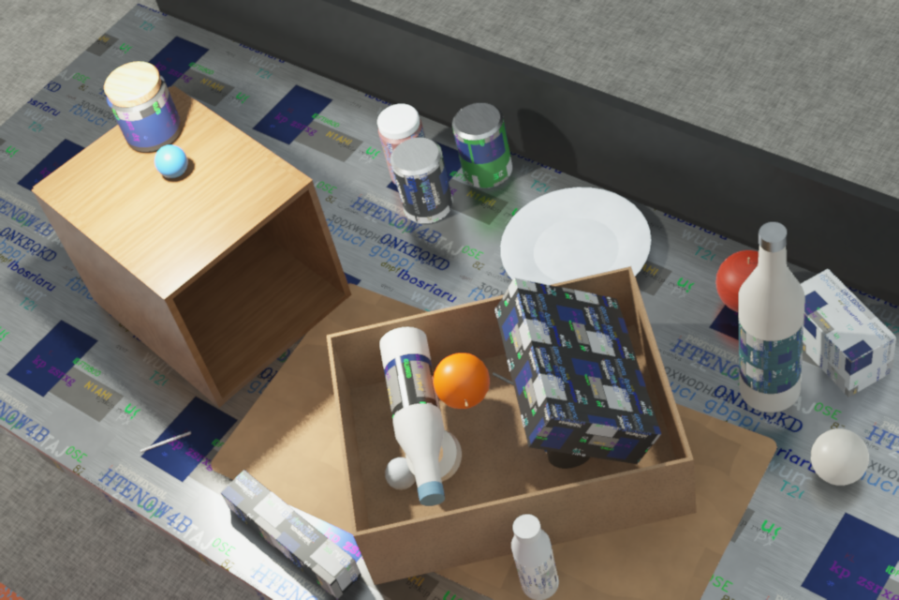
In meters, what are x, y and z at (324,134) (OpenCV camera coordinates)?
(-0.196, -0.260, 2.248)

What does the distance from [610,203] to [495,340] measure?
29.4 centimetres

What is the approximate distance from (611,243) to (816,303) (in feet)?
1.068

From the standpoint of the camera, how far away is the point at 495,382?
6.209 feet

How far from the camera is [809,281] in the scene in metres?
1.822

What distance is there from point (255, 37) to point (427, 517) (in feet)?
3.683

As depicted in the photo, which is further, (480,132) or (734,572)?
(480,132)

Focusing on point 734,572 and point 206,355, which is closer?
point 734,572

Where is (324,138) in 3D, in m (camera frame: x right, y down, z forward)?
(-0.196, -0.253, 2.243)

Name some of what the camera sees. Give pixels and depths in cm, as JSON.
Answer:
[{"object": "ball", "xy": [399, 474], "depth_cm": 178.5}, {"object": "plate", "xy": [574, 236], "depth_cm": 202.8}]

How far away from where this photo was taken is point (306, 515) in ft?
5.960

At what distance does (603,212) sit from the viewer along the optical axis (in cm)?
204.1

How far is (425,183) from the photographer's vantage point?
2027 mm

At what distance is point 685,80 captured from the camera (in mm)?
3326

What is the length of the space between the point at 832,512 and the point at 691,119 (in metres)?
1.681

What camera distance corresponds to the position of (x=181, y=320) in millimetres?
1803

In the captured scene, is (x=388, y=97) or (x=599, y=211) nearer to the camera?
(x=599, y=211)

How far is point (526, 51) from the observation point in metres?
3.476
